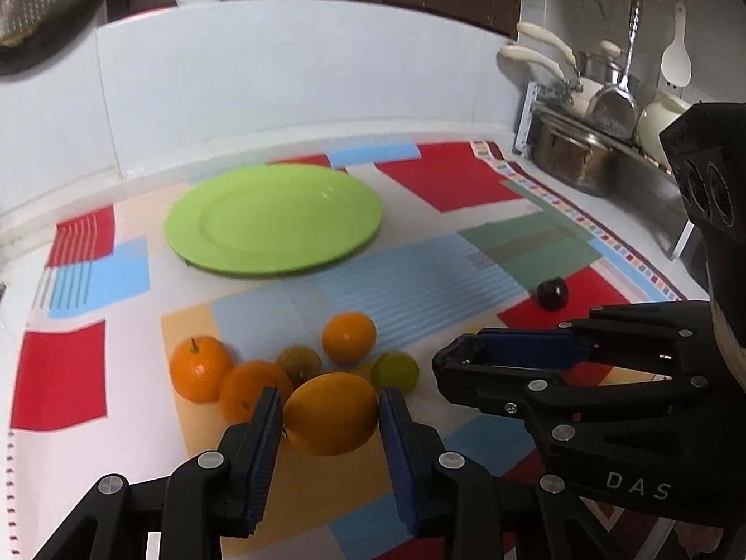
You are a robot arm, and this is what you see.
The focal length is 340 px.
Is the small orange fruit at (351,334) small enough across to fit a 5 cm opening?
yes
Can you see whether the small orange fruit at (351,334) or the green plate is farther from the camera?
green plate
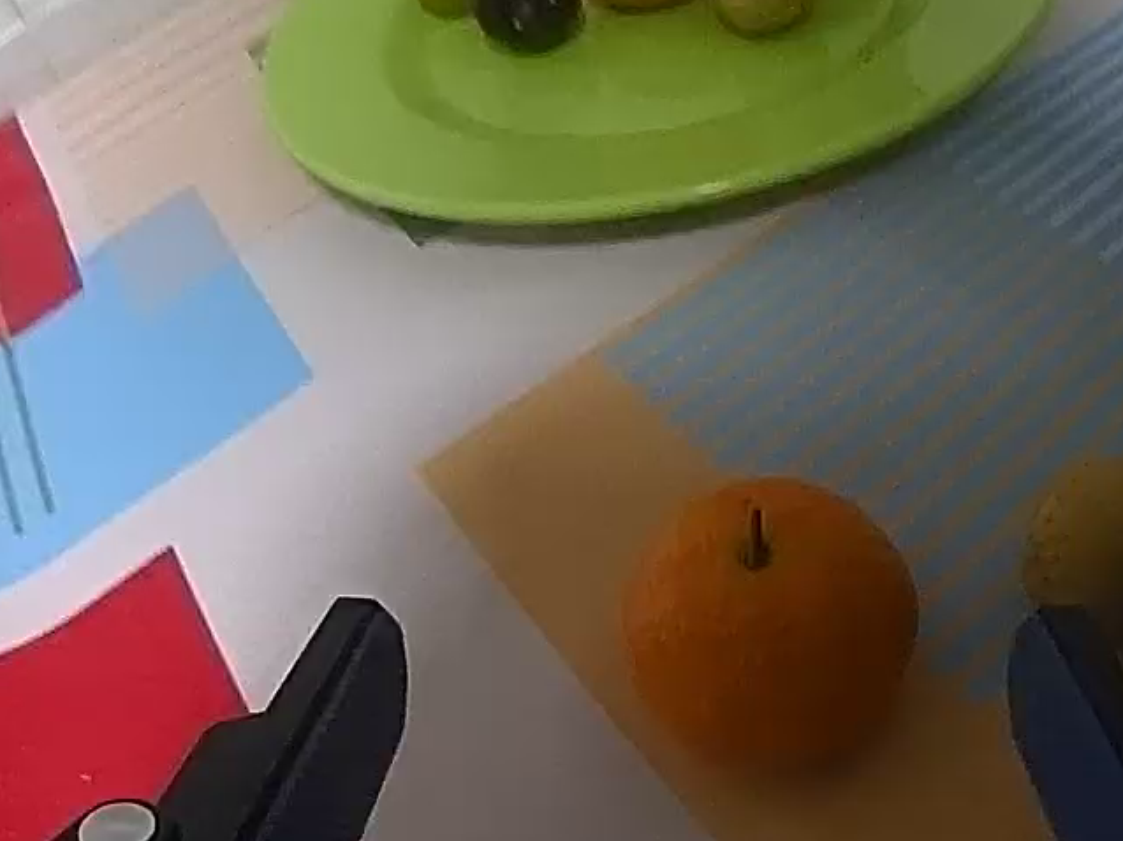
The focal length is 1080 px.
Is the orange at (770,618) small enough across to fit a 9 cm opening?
yes
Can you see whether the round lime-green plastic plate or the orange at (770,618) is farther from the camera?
round lime-green plastic plate
